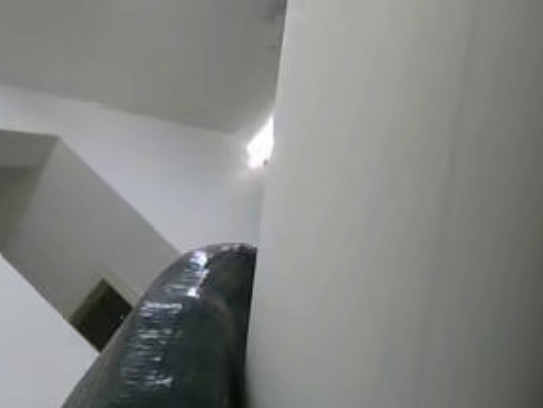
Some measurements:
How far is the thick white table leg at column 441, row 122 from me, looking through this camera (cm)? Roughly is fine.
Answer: 6
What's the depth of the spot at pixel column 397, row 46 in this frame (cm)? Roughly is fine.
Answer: 6
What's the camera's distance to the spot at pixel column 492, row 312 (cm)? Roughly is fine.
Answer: 6
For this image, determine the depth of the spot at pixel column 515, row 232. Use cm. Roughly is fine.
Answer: 6
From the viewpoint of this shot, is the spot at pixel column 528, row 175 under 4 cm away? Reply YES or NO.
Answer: NO
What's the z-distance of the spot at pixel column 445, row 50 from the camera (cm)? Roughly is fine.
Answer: 6
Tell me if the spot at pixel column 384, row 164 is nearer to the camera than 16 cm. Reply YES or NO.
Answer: YES
